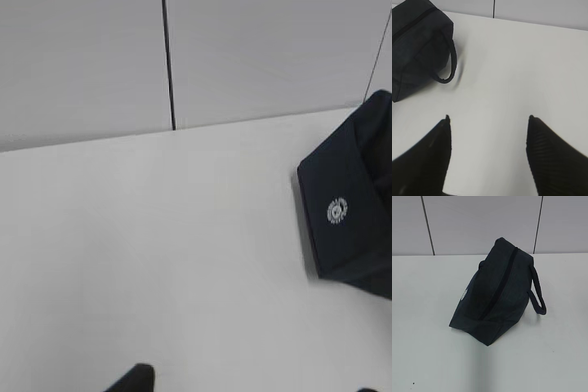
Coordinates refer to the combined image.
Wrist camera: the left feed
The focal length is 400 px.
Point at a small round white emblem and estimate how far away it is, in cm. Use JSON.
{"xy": [337, 209], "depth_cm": 53.7}
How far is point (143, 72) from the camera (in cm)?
65.2
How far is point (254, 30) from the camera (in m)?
0.645
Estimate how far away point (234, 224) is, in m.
0.623
